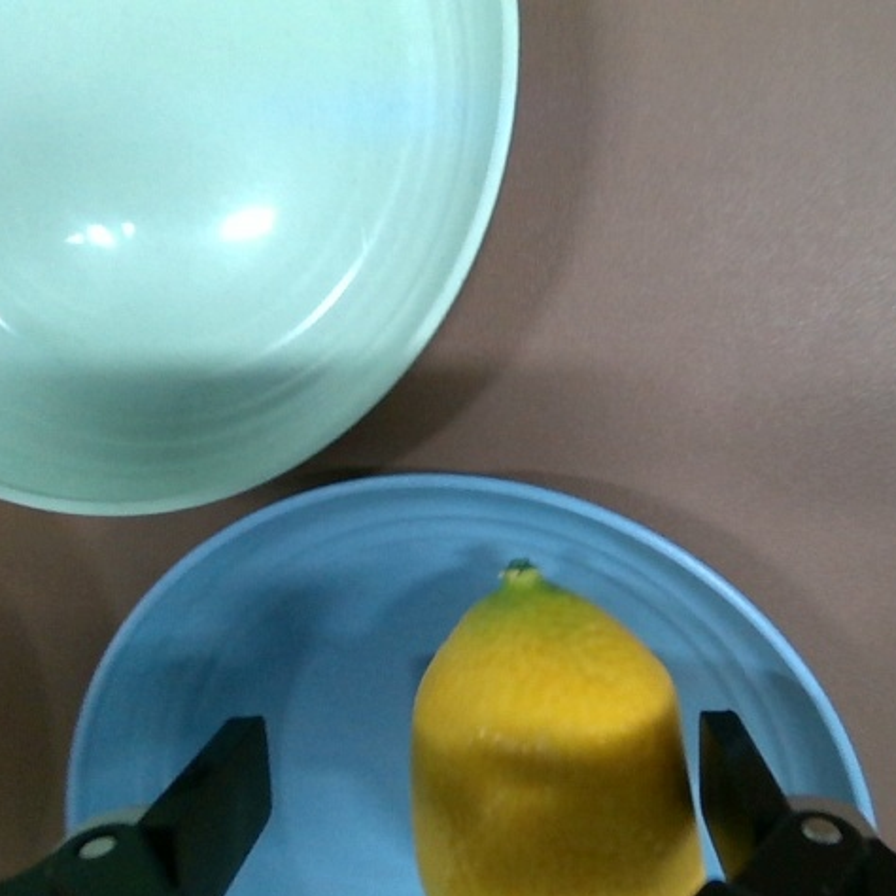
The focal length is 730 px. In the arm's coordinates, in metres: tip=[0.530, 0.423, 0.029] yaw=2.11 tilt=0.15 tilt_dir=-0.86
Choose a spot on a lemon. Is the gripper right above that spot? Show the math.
Lemon: pixel (552, 798)
Spot straight below the gripper: (485, 722)
Offset right in the picture ≈ 0.019 m
Offset up in the picture ≈ 0.003 m
Picture right, in the arm's axes = (cos(yaw), sin(yaw)) = (cos(2.11), sin(2.11)) = (-0.513, 0.858)
Picture up, in the arm's axes = (-sin(yaw), cos(yaw)) = (-0.858, -0.513)
Move = offset right × picture right + offset up × picture up = 0.019 × (-0.513, 0.858) + 0.003 × (-0.858, -0.513) = (-0.012, 0.015) m
Goal = tip + move = (0.530, 0.423) + (-0.012, 0.015) = (0.518, 0.438) m
Distance to move = √((-0.012)² + 0.015²) = 0.019 m
Lined up (within 0.02 m)? 0.019 < 0.02, so yes
